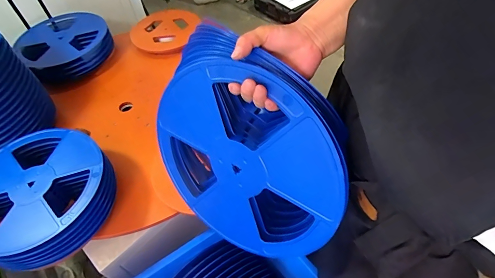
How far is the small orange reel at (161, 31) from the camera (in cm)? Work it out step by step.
Endpoints: (129, 32), (200, 21)
Physical size ≈ 28.1 cm
Apparent size = sqrt((200 - 129)^2 + (32 - 21)^2) = 72 px
Focal length ≈ 320 px
Depth = focal length * physical size / apparent size = 320 * 28.1 / 72 = 124.9 cm
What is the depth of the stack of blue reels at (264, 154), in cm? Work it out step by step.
Endpoints: (163, 96), (347, 205)
Physical size ≈ 33.4 cm
Apparent size = sqrt((347 - 163)^2 + (205 - 96)^2) = 214 px
Depth = focal length * physical size / apparent size = 320 * 33.4 / 214 = 49.9 cm
